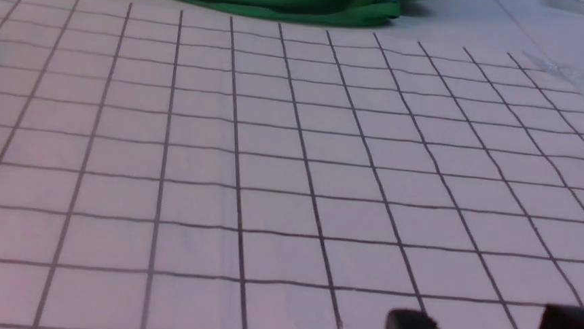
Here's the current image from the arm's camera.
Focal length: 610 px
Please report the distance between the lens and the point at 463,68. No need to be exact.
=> 580mm
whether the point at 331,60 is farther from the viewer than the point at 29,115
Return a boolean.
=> true
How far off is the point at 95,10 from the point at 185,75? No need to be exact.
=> 124mm
